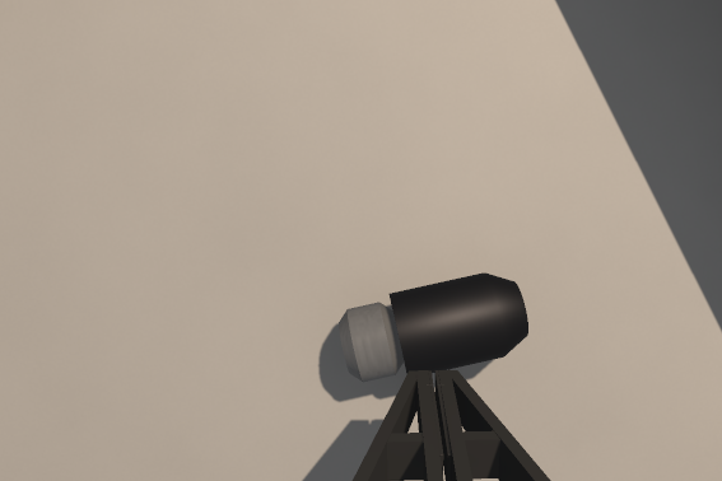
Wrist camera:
If the end effector should aim straight at the bin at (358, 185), what in-plane move is needed?
left: 2 cm, up: 3 cm
What's the approach distance from the fingertips to the bin?
5 cm
Must the end effector translate rightward to align with the point at (135, 0)?
no
Work out where to send the fingers, relative to themselves, to reach the point at (5, 134).
left: 11 cm, up: 5 cm, forward: 5 cm
